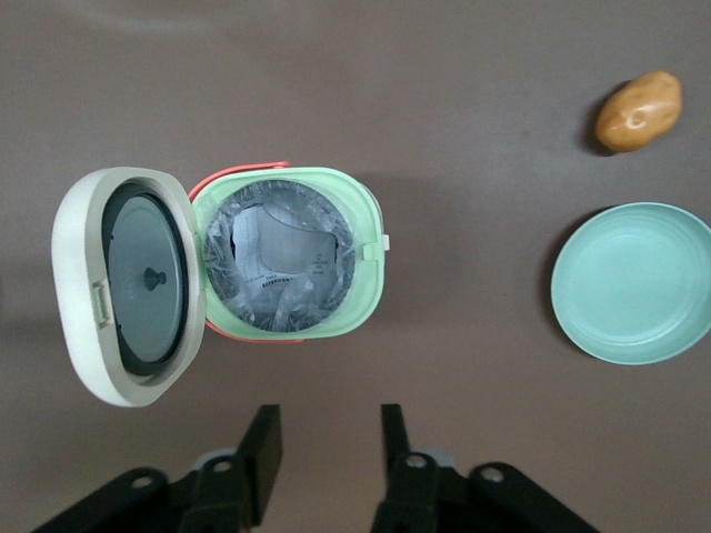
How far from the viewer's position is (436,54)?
509mm

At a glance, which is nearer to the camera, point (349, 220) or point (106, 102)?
point (349, 220)

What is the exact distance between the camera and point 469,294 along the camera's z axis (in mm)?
553

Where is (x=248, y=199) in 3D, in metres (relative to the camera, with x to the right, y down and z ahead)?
(-0.099, -0.060, 0.377)

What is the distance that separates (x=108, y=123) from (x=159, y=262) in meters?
0.348

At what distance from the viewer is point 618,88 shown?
494mm

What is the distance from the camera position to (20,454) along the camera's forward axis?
666 mm

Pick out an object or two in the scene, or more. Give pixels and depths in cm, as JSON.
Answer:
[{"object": "cooker", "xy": [289, 261], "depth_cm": 38.2}, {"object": "lid", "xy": [132, 282], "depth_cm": 29.9}]

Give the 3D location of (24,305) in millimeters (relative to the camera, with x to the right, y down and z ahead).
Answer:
(-492, 57, 622)

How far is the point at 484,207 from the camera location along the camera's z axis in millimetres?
533

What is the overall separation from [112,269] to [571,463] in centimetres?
59.9

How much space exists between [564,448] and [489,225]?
0.319 m

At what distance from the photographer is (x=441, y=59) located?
509 millimetres

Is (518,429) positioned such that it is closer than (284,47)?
No

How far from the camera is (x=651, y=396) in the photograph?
21.61 inches

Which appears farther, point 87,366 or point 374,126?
point 374,126

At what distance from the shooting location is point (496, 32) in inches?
19.61

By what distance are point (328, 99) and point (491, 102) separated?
7.82 inches
